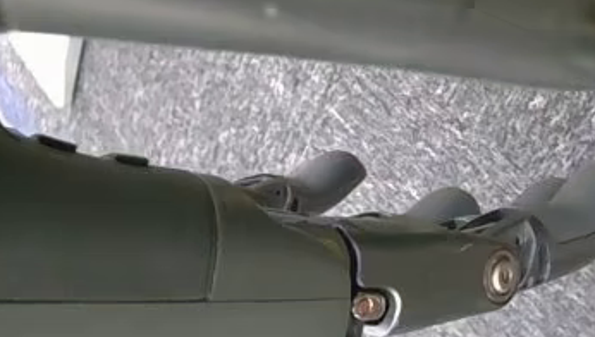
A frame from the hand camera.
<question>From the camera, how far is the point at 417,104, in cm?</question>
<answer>74.1 cm</answer>
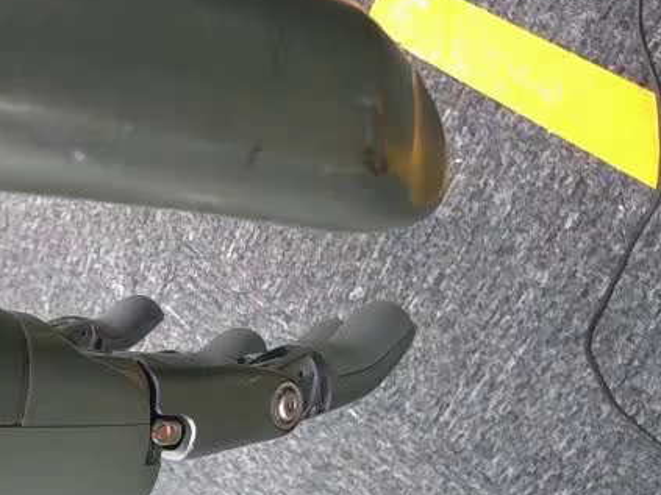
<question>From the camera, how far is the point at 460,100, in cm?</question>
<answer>58.9 cm</answer>
